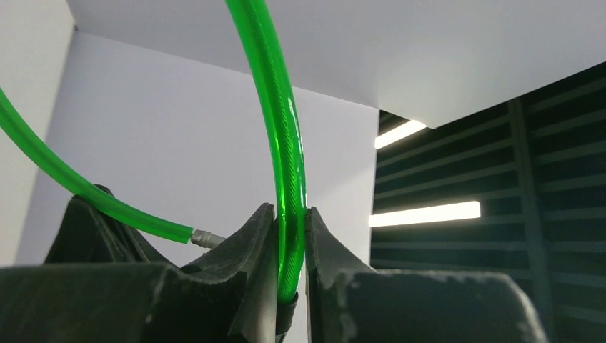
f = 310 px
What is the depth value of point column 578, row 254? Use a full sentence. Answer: Along the camera's viewing axis, point column 578, row 254 is 1.48 meters out.
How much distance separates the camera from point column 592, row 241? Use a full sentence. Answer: From where the picture was taken, point column 592, row 241 is about 1.44 meters away.
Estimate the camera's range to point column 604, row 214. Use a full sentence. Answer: The distance from the camera to point column 604, row 214 comes out to 1.41 meters.
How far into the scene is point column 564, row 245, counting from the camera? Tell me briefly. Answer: The depth of point column 564, row 245 is 1.53 meters.
